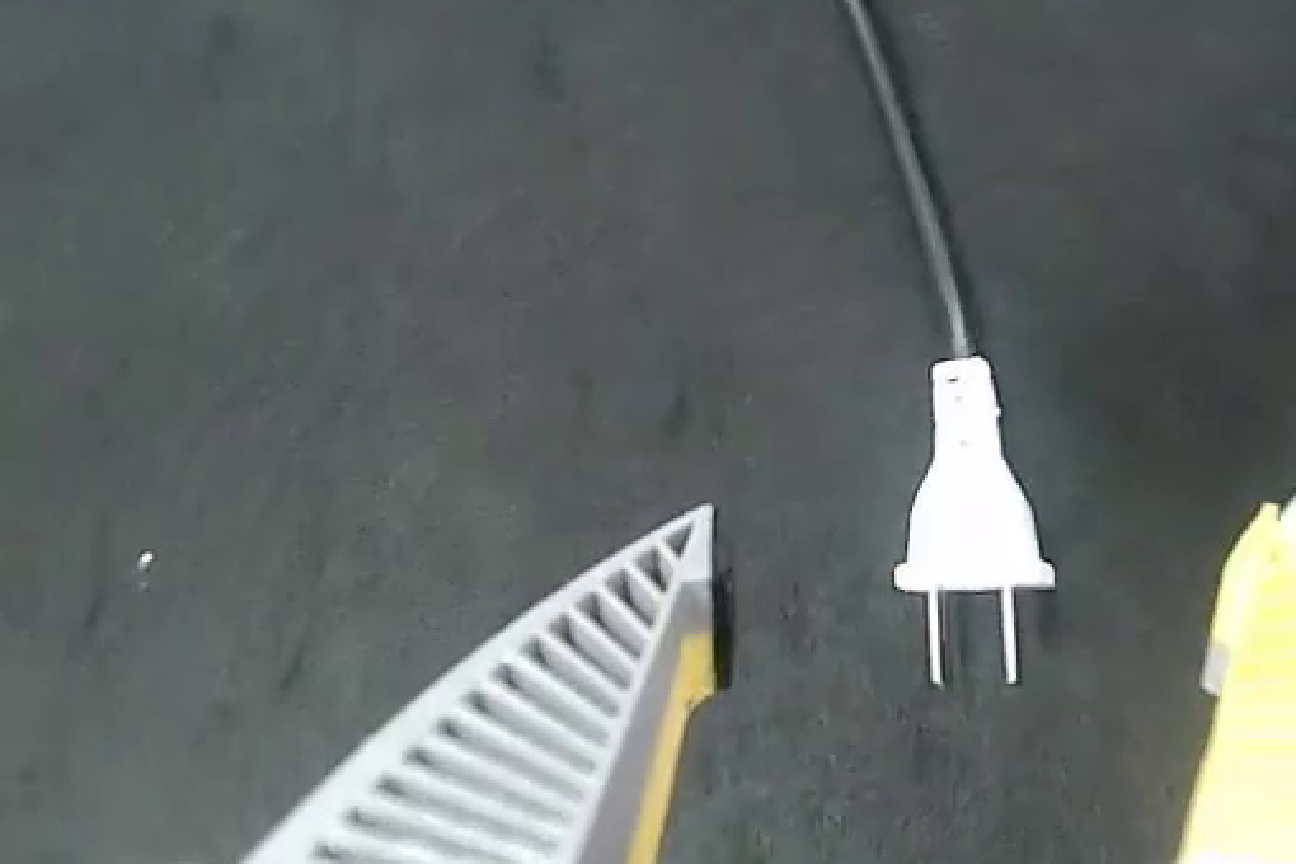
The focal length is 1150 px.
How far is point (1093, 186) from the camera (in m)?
0.200
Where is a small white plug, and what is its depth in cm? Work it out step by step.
Pixel: (974, 537)
Opposite edges: (909, 543), (1030, 506)
Span in the image = sqrt((1030 - 909)^2 + (543 - 506)^2) = 127 px
Real span ≈ 2.1 cm
Distance from the camera = focal length * real span / span in the image = 1150 * 2.1 / 127 = 19.0 cm
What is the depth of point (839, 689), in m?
0.197
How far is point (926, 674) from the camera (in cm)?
19.5
